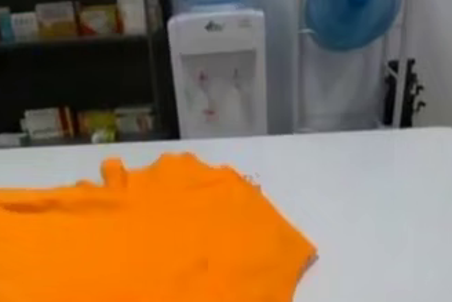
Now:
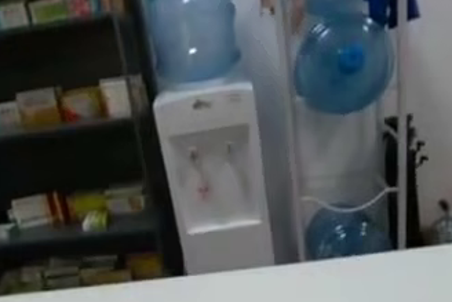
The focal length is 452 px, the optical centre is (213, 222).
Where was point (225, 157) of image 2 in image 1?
[231, 82]
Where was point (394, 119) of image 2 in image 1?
[396, 62]
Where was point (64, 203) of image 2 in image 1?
[75, 118]
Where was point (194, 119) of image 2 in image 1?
[206, 40]
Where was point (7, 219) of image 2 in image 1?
[20, 129]
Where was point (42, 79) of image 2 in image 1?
out of view
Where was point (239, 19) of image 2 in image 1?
out of view
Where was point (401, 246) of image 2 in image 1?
hidden
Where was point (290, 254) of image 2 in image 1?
hidden
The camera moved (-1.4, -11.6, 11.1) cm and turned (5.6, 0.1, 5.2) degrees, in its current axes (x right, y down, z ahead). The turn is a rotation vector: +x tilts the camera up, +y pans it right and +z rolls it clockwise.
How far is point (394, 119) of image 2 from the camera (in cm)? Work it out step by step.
Match in image 1: (396, 62)
Lens distortion: small
Without the rotation = (396, 62) rotated by (-5.6, -0.1, -5.2) degrees = (377, 95)
Parallax in y = 95 - 119 = -24 px
Pixels from centre = 95 - 222 = -127 px
Depth = (focal length * move down - pixels from centre * move ahead) / parallax = (452 * (-11.6) - (-127) * 11.1) / (-24) = (-5243.2 - (-1409.7)) / (-24) = -3833.5 / (-24) = 159.7 cm
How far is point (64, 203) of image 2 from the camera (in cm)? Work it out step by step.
Match in image 1: (75, 118)
Lens distortion: small
Without the rotation = (75, 118) rotated by (-5.6, -0.1, -5.2) degrees = (70, 176)
Parallax in y = 176 - 203 = -27 px
Pixels from centre = 176 - 222 = -46 px
Depth = (focal length * move down - pixels from centre * move ahead) / parallax = (452 * (-11.6) - (-46) * 11.1) / (-27) = (-5243.2 - (-510.6)) / (-27) = -4732.6 / (-27) = 175.3 cm
